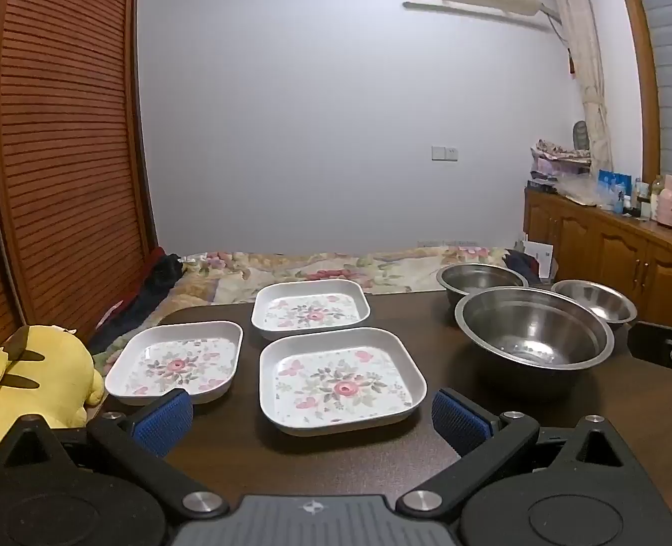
How far away does the yellow plush toy at (19, 390) sit from the point where this was shot? Roughly is fine.
0.48 m
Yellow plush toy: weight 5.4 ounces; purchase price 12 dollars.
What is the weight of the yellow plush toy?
The yellow plush toy weighs 5.4 ounces.
The small bowl at (595, 300) — depth? Roughly is fine.
0.47 m
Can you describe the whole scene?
A dark table holds three white trays with a pink floral pattern and, on the right, three shiny metal bowls. A yellow plush toy is at the left edge, and behind the table is a bed with a flowered cover against a plain pale wall. A slatted reddish-brown wooden door or panel stands on the left, and a wooden cabinet with items on top is on the right.
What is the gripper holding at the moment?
The gripper is not holding anything.
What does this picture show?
It shows a dark table with three white floral trays and three metal bowls on it, seen from behind a gripper in a bedroom.
